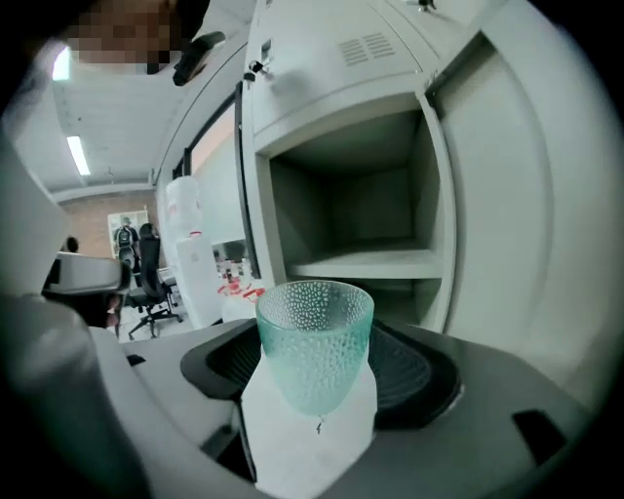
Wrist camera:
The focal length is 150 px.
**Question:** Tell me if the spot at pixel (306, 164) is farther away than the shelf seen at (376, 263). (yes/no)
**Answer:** Yes.

